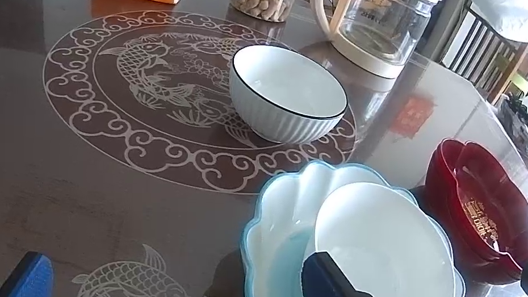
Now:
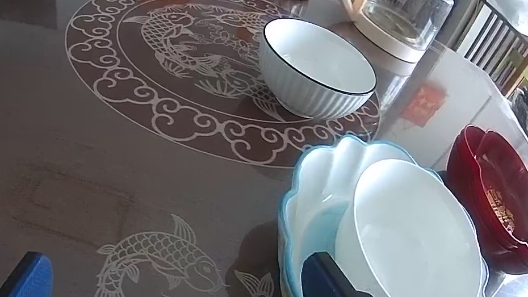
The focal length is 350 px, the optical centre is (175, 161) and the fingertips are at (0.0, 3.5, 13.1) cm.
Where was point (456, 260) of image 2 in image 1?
[429, 277]
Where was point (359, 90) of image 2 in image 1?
[328, 114]
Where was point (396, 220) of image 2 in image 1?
[365, 241]
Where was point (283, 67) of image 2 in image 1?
[251, 96]
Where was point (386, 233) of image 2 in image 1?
[356, 254]
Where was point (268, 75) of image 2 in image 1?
[237, 104]
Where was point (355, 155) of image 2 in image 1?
[323, 180]
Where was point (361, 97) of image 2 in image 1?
[331, 120]
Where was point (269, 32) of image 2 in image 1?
[238, 62]
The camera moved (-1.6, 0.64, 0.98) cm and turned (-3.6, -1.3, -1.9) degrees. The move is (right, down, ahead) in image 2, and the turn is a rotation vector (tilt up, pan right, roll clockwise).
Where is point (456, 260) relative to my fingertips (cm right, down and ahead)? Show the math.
Same point in image 1: (429, 277)
Lens distortion: too large to triangulate
Depth ≈ 16.6 cm
Right of the camera ≈ 18.2 cm
Down from the camera ≈ 6.4 cm
From the fingertips = (right, down, depth) − fingertips = (18.2, 6.4, 16.6) − (0.0, 3.5, 13.1) = (18.2, 2.9, 3.5) cm
Between the fingers? no
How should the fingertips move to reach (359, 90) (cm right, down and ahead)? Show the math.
Same point in image 1: (328, 114)
Lens distortion: too large to triangulate
Depth ≈ 28.3 cm
Right of the camera ≈ 16.7 cm
Down from the camera ≈ -6.4 cm
From the fingertips = (right, down, depth) − fingertips = (16.7, -6.4, 28.3) − (0.0, 3.5, 13.1) = (16.7, -9.9, 15.2) cm
Between the fingers? no
